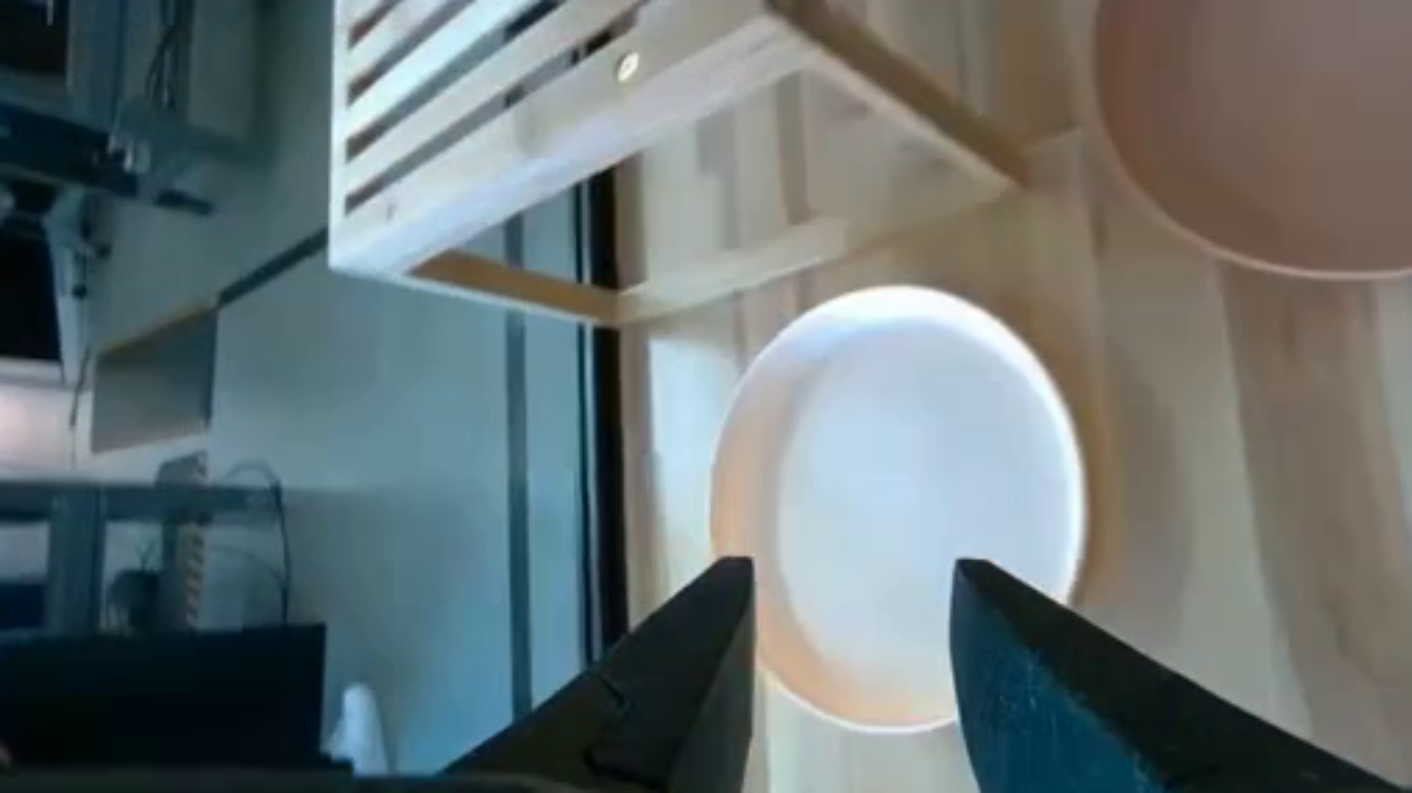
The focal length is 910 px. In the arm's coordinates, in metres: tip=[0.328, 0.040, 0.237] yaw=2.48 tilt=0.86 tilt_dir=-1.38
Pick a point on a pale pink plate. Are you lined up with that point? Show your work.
Pale pink plate: pixel (900, 538)
Spot straight below the gripper: (1312, 600)
Offset right in the image ~ -0.156 m
Offset up in the image ~ 0.027 m
Image right, in the arm's axes = (cos(yaw), sin(yaw)) = (cos(2.48), sin(2.48)) = (-0.789, 0.614)
Image up, in the arm's axes = (-sin(yaw), cos(yaw)) = (-0.614, -0.789)
Move = offset right * image right + offset up * image up = -0.156 * (-0.789, 0.614) + 0.027 * (-0.614, -0.789) = (0.107, -0.117) m
Target = tip + move = (0.328, 0.040) + (0.107, -0.117) = (0.435, -0.077) m
Distance to move = sqrt(0.107**2 + (-0.117)**2) = 0.159 m
Lined up (within 0.02 m)? 0.159 >= 0.02, so no
